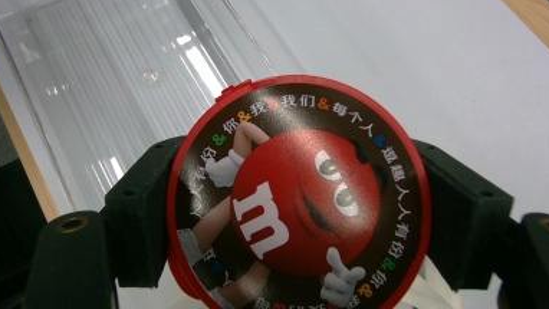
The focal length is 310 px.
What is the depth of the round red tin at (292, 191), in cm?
7.3
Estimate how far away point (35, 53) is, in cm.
29.3
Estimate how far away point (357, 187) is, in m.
0.073
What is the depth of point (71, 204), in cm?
25.6
